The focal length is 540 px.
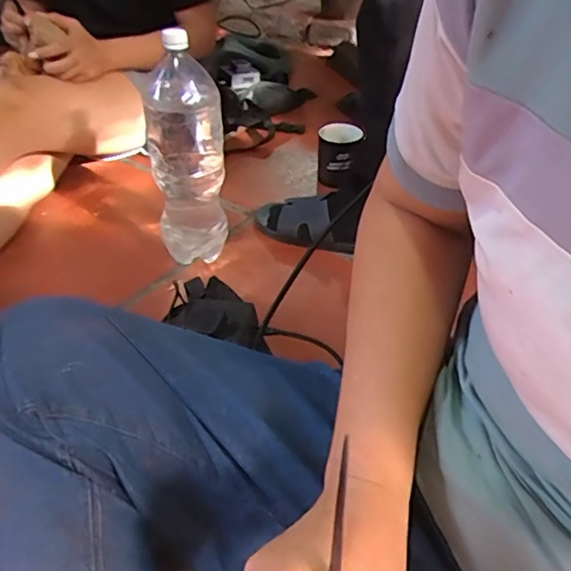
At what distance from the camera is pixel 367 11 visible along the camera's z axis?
0.71 m

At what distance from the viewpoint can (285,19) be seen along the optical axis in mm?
1638

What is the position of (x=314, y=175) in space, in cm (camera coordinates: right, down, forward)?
(5.7, -21.6, 106.2)

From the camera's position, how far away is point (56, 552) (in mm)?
329

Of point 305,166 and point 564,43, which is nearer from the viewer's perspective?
point 564,43

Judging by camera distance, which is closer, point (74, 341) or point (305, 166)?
point (74, 341)

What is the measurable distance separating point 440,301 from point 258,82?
967mm

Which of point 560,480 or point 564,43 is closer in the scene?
point 564,43

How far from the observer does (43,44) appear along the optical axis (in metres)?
0.83

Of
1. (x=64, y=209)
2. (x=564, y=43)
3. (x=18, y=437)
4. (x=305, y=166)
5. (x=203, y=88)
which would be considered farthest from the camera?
(x=305, y=166)

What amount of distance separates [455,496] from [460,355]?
0.08 m

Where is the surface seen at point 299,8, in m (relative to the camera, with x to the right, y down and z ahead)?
(0.043, -0.859, 1.671)

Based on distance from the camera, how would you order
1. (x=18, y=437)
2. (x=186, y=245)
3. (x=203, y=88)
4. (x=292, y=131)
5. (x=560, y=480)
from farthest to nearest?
(x=292, y=131)
(x=186, y=245)
(x=203, y=88)
(x=18, y=437)
(x=560, y=480)

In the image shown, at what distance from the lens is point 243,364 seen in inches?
15.89

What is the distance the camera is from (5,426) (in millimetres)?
357

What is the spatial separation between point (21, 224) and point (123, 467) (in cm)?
64.0

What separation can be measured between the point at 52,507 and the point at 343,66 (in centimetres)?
143.1

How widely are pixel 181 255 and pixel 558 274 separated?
26.68 inches

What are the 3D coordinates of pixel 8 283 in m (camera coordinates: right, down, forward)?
(-0.405, -0.003, 0.788)

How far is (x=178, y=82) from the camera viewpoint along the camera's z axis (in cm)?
71.7

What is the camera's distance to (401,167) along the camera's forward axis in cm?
31.2

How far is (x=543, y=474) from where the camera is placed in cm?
25.1

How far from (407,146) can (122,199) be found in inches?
30.38
